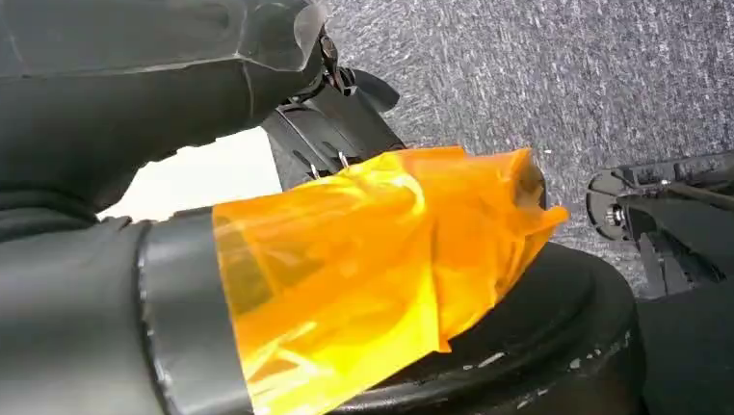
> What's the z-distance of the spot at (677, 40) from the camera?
about 36.7 cm
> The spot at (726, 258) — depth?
about 17.9 cm
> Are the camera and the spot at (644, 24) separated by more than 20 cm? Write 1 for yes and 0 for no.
1
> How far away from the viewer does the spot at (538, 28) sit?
about 44.8 cm
